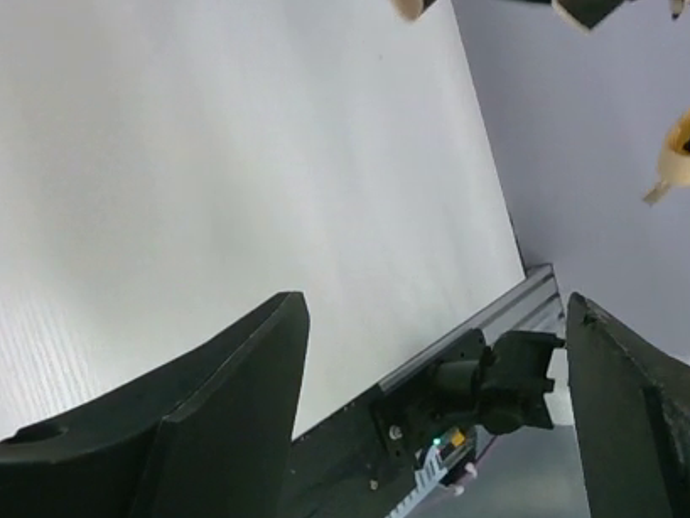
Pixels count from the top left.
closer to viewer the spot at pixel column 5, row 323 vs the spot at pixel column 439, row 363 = the spot at pixel column 5, row 323
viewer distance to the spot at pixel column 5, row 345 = 42.8 cm
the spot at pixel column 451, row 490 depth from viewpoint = 70.0 cm
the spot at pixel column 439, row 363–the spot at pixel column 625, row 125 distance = 38.6 cm
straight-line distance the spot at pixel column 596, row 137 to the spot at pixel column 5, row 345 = 69.1 cm
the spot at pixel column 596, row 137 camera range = 81.8 cm
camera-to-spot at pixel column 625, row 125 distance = 78.8 cm
